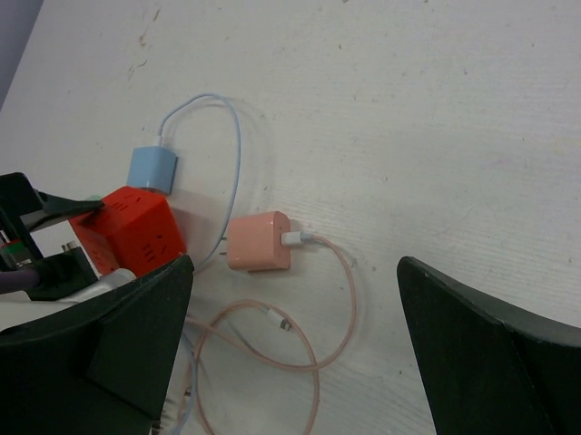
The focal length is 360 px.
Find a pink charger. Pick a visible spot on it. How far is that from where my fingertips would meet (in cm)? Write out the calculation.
Where the fingertips would meet: at (294, 266), depth ≈ 14.9 cm
Pink charger: at (255, 249), depth ≈ 26.4 cm
Ahead = object depth − fingertip depth = 26.4 − 14.9 = 11.5 cm
Right of the fingertips ≈ -3.0 cm
Down from the fingertips ≈ 0.2 cm
Distance = √(ahead² + right² + down²) = √(11.5² + (-3.0)² + 0.2²) = 11.9 cm
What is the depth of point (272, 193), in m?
0.30
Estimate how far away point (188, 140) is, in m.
0.36
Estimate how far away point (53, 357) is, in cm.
6.6
